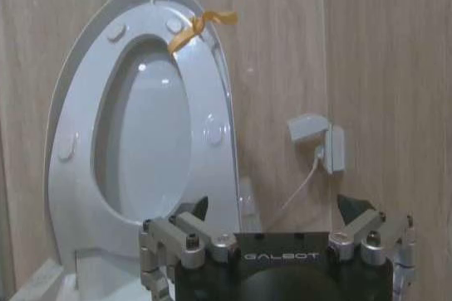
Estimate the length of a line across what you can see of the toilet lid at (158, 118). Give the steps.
Physical size ≈ 38.1 cm
Endpoints: (47, 129), (232, 112)
Size in pixels = √((232 − 47)² + (129 − 112)²) = 186 px
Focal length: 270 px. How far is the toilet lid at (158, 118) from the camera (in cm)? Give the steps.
Distance = focal length × physical size ÷ size in pixels = 270 × 38.1 ÷ 186 = 55.3 cm
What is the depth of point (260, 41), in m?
0.848
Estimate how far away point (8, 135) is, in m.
0.820
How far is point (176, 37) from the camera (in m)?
0.573
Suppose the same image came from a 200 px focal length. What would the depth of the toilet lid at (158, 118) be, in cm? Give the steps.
Distance = focal length × physical size ÷ size in pixels = 200 × 38.1 ÷ 186 = 41.0 cm
